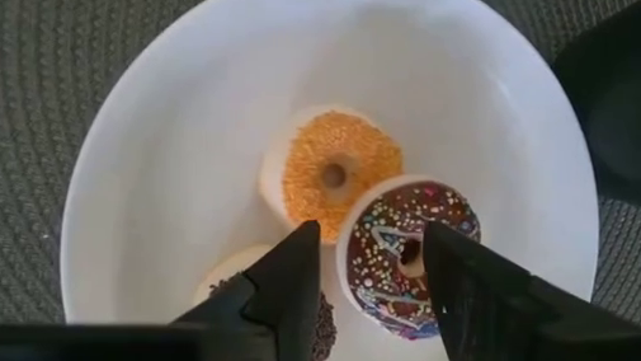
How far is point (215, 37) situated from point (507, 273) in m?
0.110

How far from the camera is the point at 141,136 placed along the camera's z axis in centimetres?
13.2

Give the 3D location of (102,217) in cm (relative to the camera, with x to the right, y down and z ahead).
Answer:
(-6.7, 1.1, 12.7)

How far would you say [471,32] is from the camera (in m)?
0.159

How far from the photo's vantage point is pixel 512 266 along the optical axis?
7.8cm

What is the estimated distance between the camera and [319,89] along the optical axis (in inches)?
6.20

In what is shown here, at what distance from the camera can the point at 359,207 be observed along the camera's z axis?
0.417 ft

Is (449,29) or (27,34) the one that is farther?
(449,29)

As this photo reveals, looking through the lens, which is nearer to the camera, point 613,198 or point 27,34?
point 27,34

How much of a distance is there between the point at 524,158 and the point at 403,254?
8.7 cm

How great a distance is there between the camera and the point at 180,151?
14.3cm

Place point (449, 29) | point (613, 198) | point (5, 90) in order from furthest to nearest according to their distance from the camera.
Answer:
point (613, 198)
point (449, 29)
point (5, 90)

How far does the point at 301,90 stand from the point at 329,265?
66mm

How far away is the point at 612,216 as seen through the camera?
0.665 feet

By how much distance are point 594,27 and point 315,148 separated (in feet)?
0.482

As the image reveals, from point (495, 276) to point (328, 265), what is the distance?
87 mm

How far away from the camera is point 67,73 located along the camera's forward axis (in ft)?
0.454

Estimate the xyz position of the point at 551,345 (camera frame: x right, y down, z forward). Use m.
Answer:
(0.031, 0.022, 0.055)

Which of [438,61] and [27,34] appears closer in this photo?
[27,34]

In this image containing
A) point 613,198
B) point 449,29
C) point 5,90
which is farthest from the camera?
point 613,198

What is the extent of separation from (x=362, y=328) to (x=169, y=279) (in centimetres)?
7.7

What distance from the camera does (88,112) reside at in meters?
0.141

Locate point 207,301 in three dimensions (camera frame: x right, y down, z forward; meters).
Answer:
(-0.018, 0.019, 0.064)
